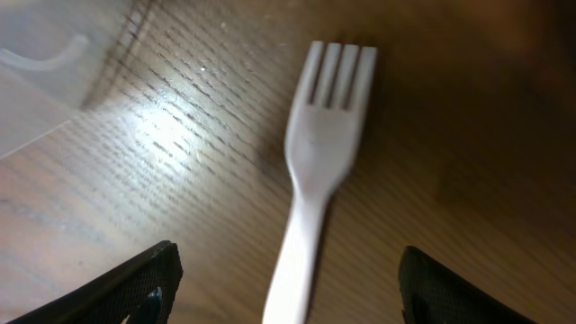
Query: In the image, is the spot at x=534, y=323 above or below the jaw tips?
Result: The spot at x=534, y=323 appears below the jaw tips in the image.
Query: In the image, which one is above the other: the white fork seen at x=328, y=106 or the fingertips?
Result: In the image, the white fork seen at x=328, y=106 is above the fingertips.
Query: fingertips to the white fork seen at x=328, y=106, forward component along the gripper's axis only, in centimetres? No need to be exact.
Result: Looking down the gripper's axis, the fingertips are behind the white fork seen at x=328, y=106 by 3 cm.
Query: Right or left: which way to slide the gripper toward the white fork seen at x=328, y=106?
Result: Relative to the end effector, the white fork seen at x=328, y=106 falls on the right.
